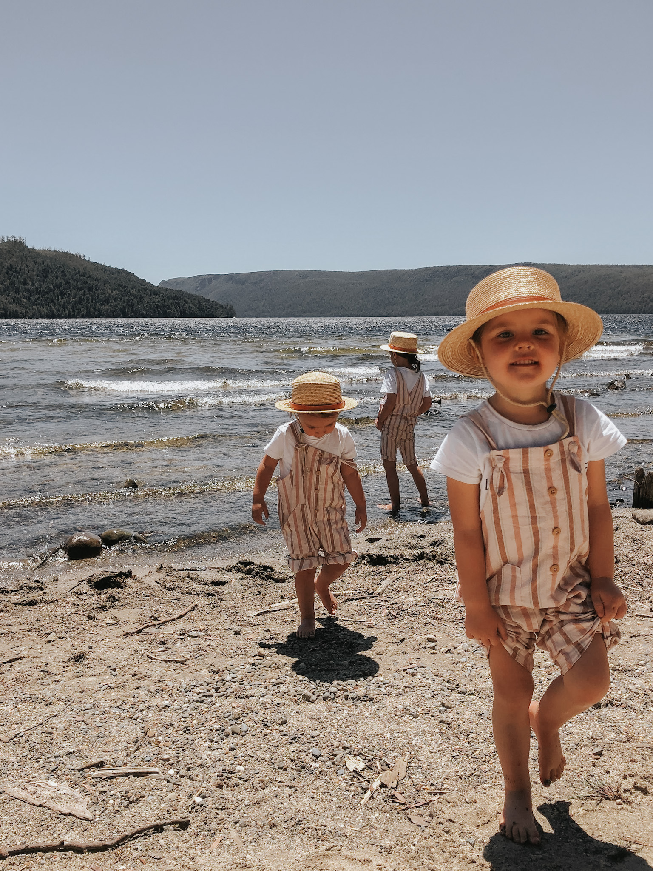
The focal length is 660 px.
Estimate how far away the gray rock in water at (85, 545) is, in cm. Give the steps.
Opposite edges: (63, 545), (101, 545)
Actual span ≈ 33.3 cm
Span in the image = 101 - 63 = 38 px
Depth = focal length · actual span / span in the image = 660 · 33.3 / 38 = 578.4 cm
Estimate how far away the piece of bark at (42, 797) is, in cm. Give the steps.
Opposite edges: (2, 787), (93, 816)
Actual span ≈ 34.8 cm
Span in the image = √((93 - 2)² + (816 - 787)²) = 96 px
Depth = focal length · actual span / span in the image = 660 · 34.8 / 96 = 239.2 cm
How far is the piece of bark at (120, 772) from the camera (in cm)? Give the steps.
Opposite edges: (89, 774), (159, 769)
Actual span ≈ 26.8 cm
Span in the image = √((159 - 89)² + (774 - 769)²) = 70 px
Depth = focal length · actual span / span in the image = 660 · 26.8 / 70 = 252.7 cm
